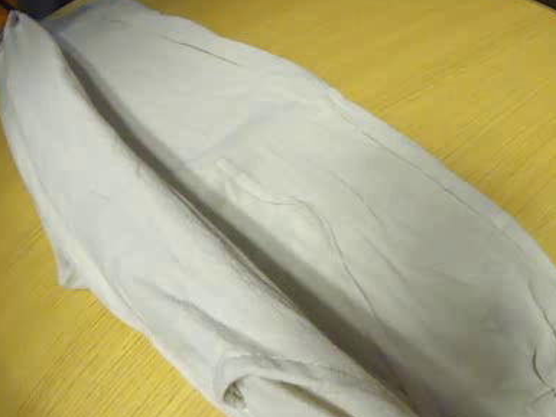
**Question:** Is distance camera to the spot at <471, 354> smaller than 10 inches? Answer in JSON.
**Answer:** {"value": true}

**Question:** What depth would a depth sensor at the camera report for the trousers at <331, 254> in inches? Answer in JSON.
**Answer:** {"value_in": 8.6}

**Question:** Quick one: depth of the spot at <392, 296> in inches? Answer in JSON.
**Answer:** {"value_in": 7.9}

**Question:** Check whether the distance from the camera to the spot at <457, 260> is below 10 inches. Answer in JSON.
**Answer:** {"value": true}

**Question:** Need depth of the spot at <435, 243> from the camera. Measure in inches. Answer in JSON.
**Answer:** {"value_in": 8.5}

**Question:** Which of the two, the spot at <361, 152> or the spot at <357, 244>, is further from the camera? Answer in JSON.
**Answer:** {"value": "spot at <361, 152>"}

**Question:** So how far away from us is the spot at <223, 194> in this picture in inches? Answer in JSON.
**Answer:** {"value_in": 9.9}

**Question:** From the spot at <392, 296>, how far is the spot at <435, 243> in inches? Answer in JSON.
**Answer:** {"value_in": 1.5}

